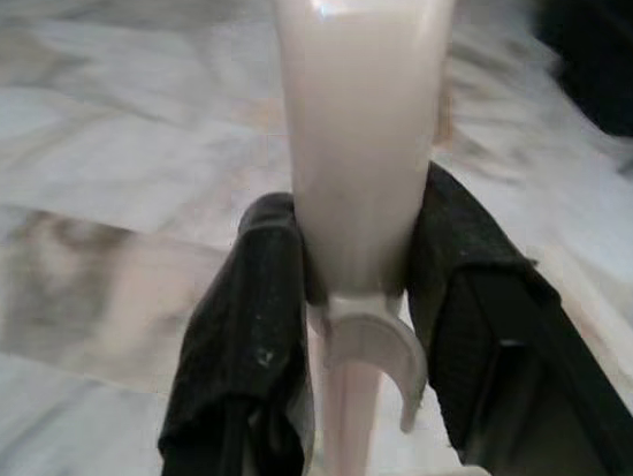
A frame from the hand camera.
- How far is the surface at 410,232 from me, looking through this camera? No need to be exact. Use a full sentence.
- The surface at 410,232 appears at a camera distance of 77 mm.
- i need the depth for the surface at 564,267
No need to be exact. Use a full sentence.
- The depth of the surface at 564,267 is 997 mm.
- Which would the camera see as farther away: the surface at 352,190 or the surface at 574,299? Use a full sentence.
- Between the surface at 352,190 and the surface at 574,299, the one lying at greater depth is the surface at 574,299.
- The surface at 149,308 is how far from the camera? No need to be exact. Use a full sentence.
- Looking through the camera, the surface at 149,308 is about 877 mm away.
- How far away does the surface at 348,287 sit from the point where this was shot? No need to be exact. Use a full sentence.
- The surface at 348,287 lies at roughly 80 mm from the camera.
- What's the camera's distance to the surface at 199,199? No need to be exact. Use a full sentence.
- The surface at 199,199 appears at a camera distance of 1042 mm.
